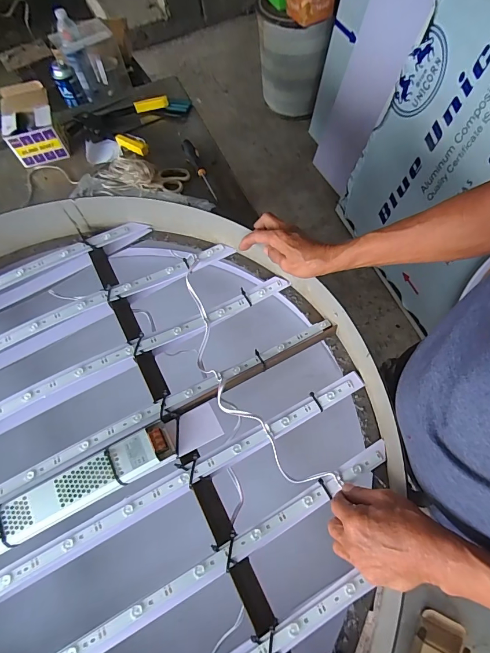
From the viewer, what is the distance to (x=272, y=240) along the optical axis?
53.2 cm

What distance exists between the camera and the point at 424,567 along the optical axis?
313 mm

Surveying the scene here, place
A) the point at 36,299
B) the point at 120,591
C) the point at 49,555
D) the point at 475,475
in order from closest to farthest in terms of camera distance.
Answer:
the point at 475,475
the point at 49,555
the point at 120,591
the point at 36,299

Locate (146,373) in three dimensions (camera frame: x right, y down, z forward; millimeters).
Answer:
(-152, 76, 565)

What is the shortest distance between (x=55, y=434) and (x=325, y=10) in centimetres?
204.8

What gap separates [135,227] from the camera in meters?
0.697

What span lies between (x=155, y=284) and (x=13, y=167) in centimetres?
59.6

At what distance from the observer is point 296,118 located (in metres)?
2.167

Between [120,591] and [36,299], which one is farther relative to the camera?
[36,299]

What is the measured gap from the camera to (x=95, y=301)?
2.007ft

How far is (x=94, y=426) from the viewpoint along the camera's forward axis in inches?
29.74

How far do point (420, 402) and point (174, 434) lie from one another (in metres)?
0.318

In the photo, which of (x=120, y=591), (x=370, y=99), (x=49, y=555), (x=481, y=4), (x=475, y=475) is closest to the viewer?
(x=475, y=475)

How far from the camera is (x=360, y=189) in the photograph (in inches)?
62.03

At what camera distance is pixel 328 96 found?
1.785 meters

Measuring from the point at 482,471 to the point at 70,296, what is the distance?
0.687 meters

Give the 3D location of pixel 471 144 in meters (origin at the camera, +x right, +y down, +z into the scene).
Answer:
(0.714, -0.567, 1.118)

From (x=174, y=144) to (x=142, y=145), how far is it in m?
0.075

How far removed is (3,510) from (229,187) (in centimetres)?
73.7

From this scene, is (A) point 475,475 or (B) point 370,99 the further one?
(B) point 370,99

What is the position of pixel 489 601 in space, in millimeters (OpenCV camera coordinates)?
(222, 250, 290)

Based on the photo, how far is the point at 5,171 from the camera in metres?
0.946
